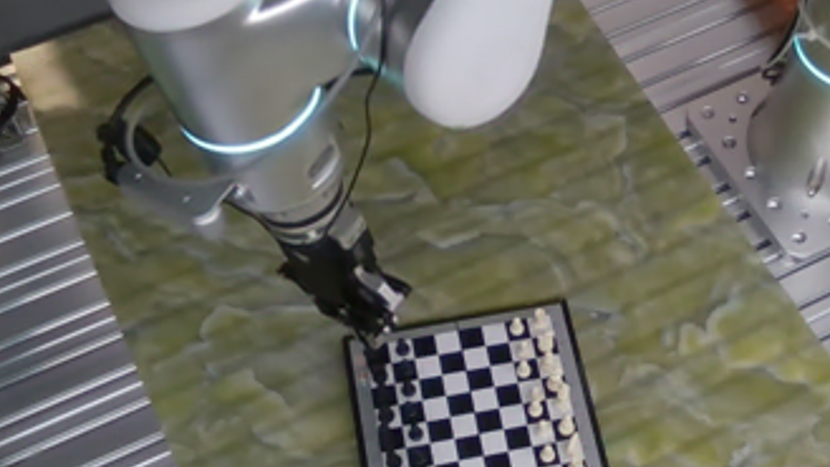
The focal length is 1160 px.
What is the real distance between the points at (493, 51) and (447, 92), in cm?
3.7
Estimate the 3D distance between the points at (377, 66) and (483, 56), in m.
0.08
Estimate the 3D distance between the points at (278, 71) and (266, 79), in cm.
1.0
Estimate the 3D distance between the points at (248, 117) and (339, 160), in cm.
10.1
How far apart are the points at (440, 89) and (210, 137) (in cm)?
17.8
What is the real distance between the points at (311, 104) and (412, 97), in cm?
11.6
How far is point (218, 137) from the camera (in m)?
0.77
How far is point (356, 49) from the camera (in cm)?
73.9
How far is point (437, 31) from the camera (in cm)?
68.1
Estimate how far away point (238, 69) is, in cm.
72.3
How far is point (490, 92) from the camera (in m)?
0.72
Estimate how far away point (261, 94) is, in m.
0.75
